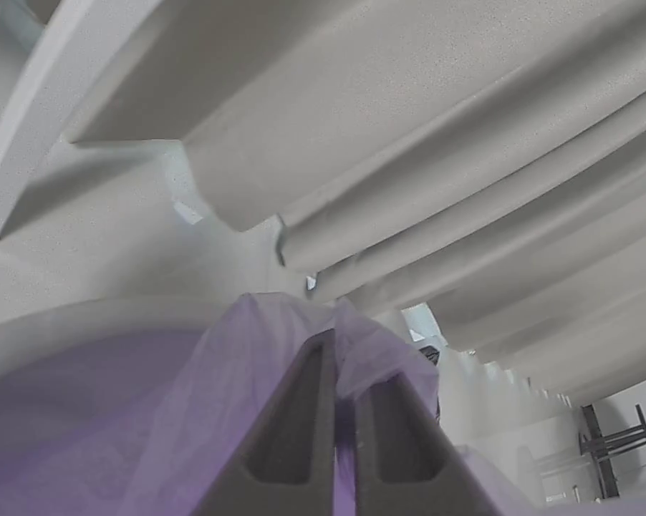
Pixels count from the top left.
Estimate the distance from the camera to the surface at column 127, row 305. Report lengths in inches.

around 13.8 inches

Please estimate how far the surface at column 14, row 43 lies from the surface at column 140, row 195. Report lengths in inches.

around 8.8 inches

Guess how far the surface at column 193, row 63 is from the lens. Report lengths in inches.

around 12.2 inches

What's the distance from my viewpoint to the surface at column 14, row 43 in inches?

around 11.2 inches

